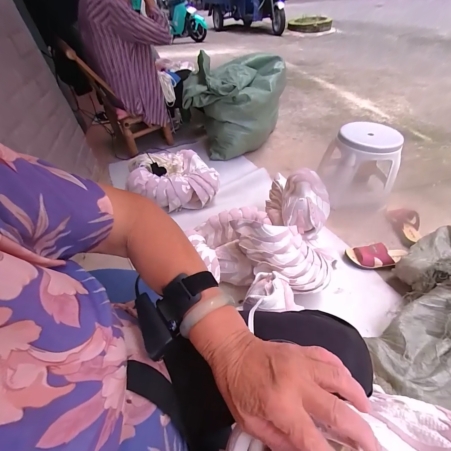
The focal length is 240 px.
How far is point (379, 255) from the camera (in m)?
0.83
